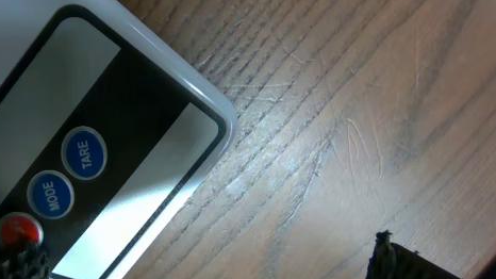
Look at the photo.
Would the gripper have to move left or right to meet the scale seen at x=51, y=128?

left

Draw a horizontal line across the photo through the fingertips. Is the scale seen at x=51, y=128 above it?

yes

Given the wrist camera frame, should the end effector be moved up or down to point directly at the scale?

up

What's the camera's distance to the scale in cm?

approx. 8.1 centimeters

